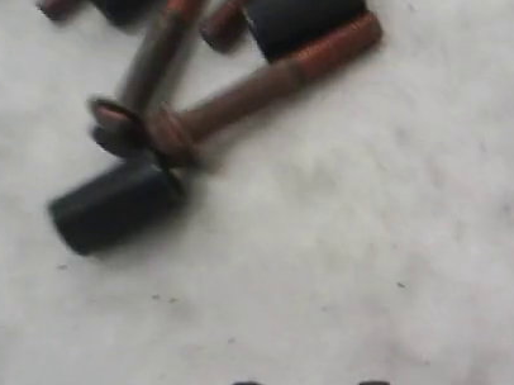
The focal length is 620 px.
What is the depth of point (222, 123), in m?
0.178
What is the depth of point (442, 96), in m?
0.176
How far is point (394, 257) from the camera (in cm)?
16.2
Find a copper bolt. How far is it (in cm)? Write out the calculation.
Pixel: (175, 132)
Endpoints: (154, 147), (377, 42)
Size in the image = √((377 - 154)² + (147 - 42)²) = 246 px
Real size ≈ 7.3 cm
Distance from the camera = focal length × real size / size in the image = 620 × 7.3 / 246 = 18.4 cm
